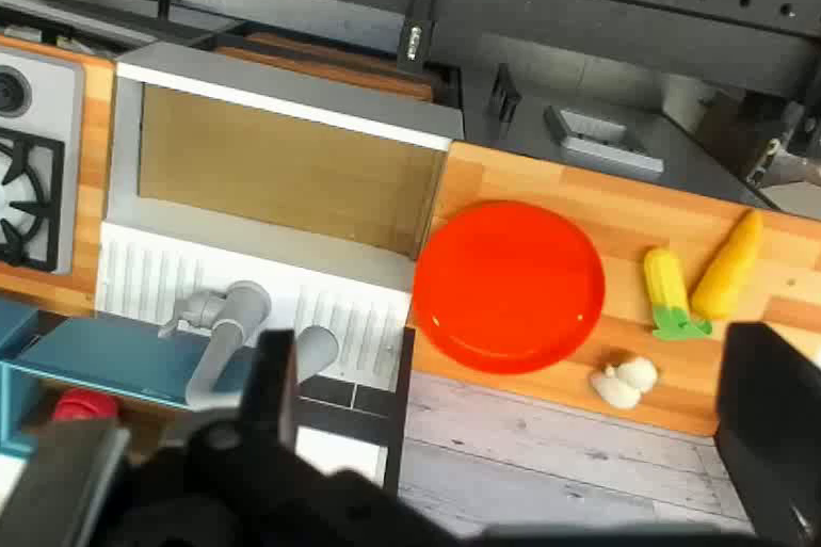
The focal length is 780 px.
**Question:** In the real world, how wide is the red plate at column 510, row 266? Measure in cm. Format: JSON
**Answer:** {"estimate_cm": 17.7}

